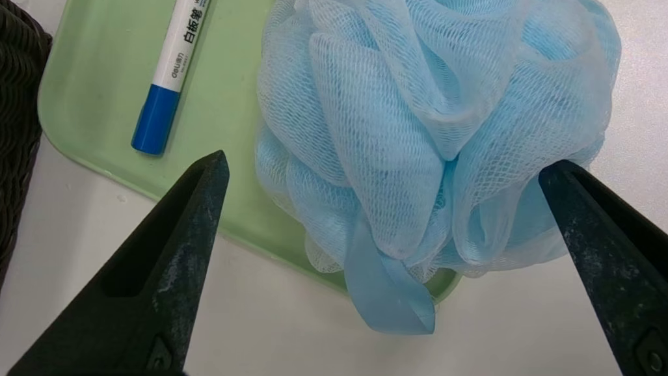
The range from the camera to the spot at (15, 311) is 286 millimeters.
Checking the spot at (222, 21) against the spot at (222, 172), the farther from the camera turns out to be the spot at (222, 21).
The distance between the lens and the spot at (546, 369) is 204 millimeters.
From the spot at (222, 21) to the spot at (15, 311) it is 234 millimeters.
As far as I can tell, the spot at (152, 347) is 73 millimeters from the camera.
